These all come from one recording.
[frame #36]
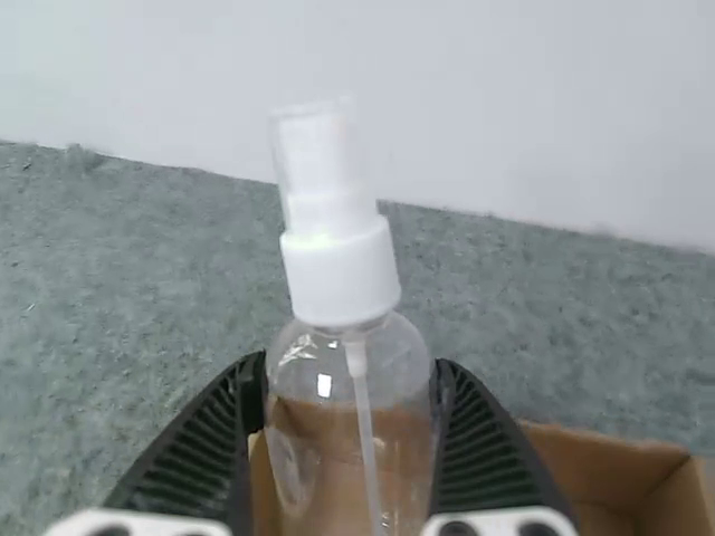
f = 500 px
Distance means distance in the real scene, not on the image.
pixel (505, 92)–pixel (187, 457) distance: 315 mm.
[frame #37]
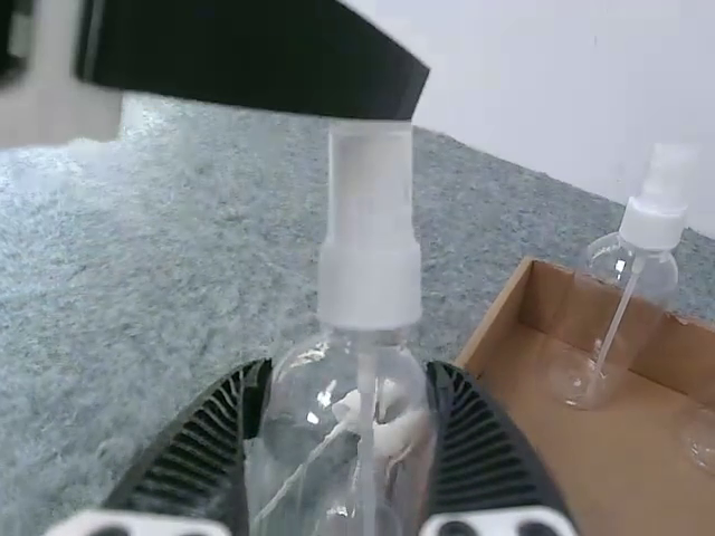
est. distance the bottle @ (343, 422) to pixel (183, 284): 243 mm.
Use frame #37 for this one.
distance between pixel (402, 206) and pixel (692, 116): 444 mm.
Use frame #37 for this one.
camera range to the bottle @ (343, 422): 119 mm.
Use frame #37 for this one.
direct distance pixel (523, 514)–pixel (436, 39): 579 mm.
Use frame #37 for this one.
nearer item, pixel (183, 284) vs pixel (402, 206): Pixel (402, 206).
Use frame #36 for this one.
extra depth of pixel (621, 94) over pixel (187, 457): 230 mm.
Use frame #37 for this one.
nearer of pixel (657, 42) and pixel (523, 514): Pixel (523, 514).
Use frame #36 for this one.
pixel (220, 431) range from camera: 98 mm.
